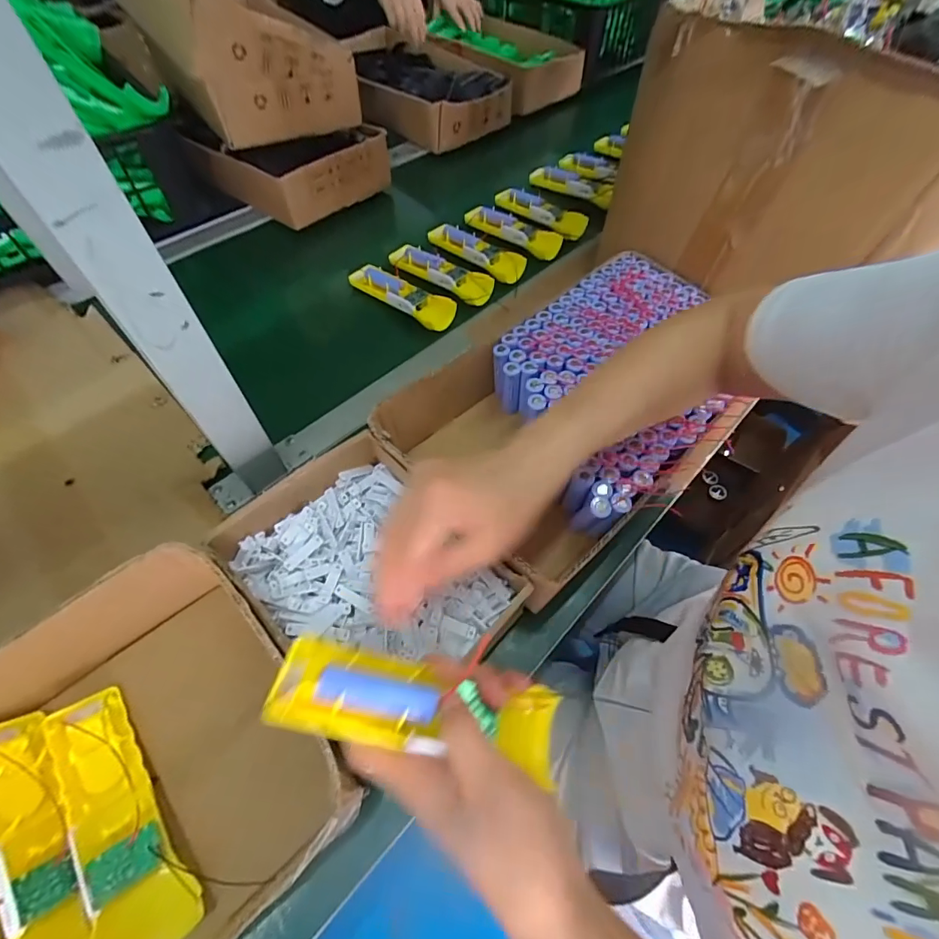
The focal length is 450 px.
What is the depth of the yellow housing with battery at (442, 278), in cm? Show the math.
Edge pixels: (396, 250), (491, 296)
Actual span ≈ 14.8 cm
Apparent span = √((491 − 396)² + (296 − 250)²) = 106 px
Depth = focal length × actual span / apparent span = 450 × 14.8 / 106 = 62.8 cm
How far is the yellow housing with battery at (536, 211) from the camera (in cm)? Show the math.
Edge pixels: (496, 194), (585, 231)
Actual span ≈ 15.5 cm
Apparent span = √((585 − 496)² + (231 − 194)²) = 96 px
Depth = focal length × actual span / apparent span = 450 × 15.5 / 96 = 72.7 cm
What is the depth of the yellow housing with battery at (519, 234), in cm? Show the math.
Edge pixels: (466, 212), (559, 252)
Actual span ≈ 15.7 cm
Apparent span = √((559 − 466)² + (252 − 212)²) = 101 px
Depth = focal length × actual span / apparent span = 450 × 15.7 / 101 = 70.0 cm
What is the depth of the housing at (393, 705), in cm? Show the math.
Edge pixels: (283, 659), (552, 722)
Actual span ≈ 15.6 cm
Apparent span = √((552 − 283)² + (722 − 659)²) = 276 px
Depth = focal length × actual span / apparent span = 450 × 15.6 / 276 = 25.4 cm
